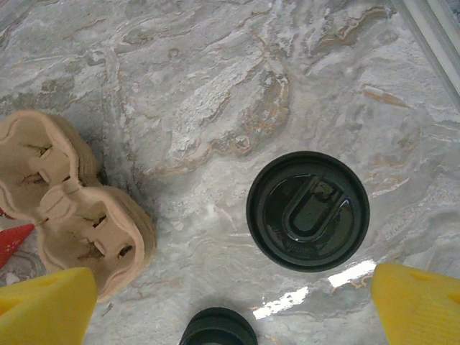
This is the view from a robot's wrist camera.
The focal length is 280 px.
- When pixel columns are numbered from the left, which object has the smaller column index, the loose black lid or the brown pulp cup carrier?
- The brown pulp cup carrier.
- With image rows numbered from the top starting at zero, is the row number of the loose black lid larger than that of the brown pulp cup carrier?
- Yes.
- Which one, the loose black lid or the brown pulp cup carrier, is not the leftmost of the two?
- The loose black lid.
